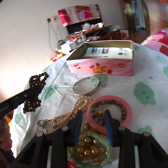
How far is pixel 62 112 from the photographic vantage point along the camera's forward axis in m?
0.174

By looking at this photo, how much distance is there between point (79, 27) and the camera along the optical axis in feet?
4.430

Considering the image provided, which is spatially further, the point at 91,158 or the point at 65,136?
the point at 91,158

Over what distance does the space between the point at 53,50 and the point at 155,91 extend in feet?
5.178

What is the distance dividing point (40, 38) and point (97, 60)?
1.437 metres

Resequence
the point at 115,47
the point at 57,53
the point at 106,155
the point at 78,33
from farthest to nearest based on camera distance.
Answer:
the point at 57,53, the point at 78,33, the point at 115,47, the point at 106,155

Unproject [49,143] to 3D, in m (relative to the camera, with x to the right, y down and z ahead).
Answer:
(-0.033, 0.053, 0.059)

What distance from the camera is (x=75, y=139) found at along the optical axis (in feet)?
0.208

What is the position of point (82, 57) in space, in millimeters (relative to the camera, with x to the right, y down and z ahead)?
(-5, -104, 327)

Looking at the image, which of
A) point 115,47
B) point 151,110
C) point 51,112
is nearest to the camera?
point 151,110

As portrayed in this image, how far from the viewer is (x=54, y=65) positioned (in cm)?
35.6

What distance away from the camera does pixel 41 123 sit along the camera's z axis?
0.546ft

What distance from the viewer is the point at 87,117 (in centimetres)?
12.8

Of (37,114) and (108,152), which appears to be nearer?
(108,152)

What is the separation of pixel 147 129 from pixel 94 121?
87mm

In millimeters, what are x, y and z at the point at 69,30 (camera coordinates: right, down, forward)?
(-281, -957, 1282)

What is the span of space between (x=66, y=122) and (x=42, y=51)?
1.493 m

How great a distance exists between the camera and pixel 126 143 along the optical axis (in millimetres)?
51

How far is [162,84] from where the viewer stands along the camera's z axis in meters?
0.132

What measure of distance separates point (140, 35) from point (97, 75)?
3.447 metres

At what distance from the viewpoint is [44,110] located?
192mm

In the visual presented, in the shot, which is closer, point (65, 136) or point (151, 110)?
point (65, 136)

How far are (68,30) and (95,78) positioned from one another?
144.8 cm
